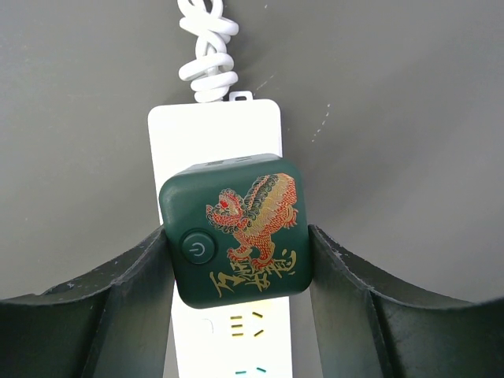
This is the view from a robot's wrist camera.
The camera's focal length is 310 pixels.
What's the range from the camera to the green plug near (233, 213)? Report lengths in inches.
4.6 inches, roughly.
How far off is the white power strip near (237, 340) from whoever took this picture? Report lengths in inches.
Close to 8.0 inches.
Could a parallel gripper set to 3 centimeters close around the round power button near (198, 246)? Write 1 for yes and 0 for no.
1
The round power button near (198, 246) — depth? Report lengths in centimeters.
11.8 centimeters from the camera.
